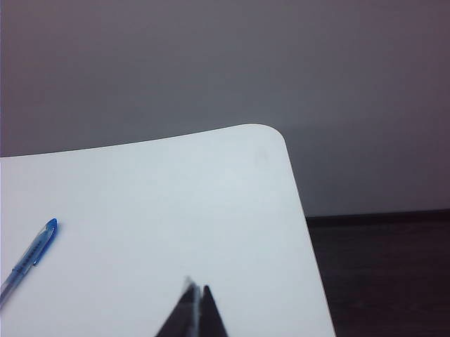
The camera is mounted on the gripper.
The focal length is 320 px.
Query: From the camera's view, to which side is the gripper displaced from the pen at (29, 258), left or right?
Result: right
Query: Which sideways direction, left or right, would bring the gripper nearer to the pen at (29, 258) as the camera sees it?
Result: left
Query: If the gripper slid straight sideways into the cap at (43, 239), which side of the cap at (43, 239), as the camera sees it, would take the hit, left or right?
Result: right
